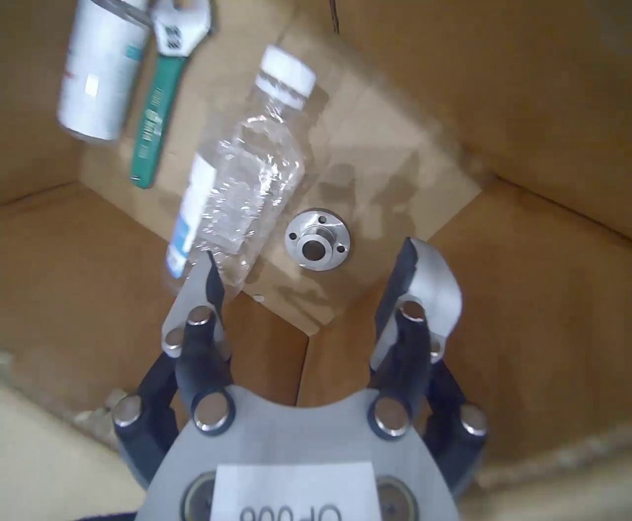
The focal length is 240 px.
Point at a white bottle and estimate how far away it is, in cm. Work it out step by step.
Pixel: (247, 170)
Edges: (199, 254), (304, 64)
Size in the image = sqrt((304 - 199)^2 + (254 - 64)^2) = 217 px
Actual size ≈ 13.0 cm
Depth = focal length * actual size / size in the image = 240 * 13.0 / 217 = 14.4 cm
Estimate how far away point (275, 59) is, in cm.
11.3
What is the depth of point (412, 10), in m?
0.061
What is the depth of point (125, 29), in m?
0.134
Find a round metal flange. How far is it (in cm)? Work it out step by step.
Pixel: (317, 236)
Edges: (294, 217), (340, 263)
Size in the image = sqrt((340 - 294)^2 + (263 - 217)^2) = 65 px
Actual size ≈ 5.5 cm
Depth = focal length * actual size / size in the image = 240 * 5.5 / 65 = 20.3 cm
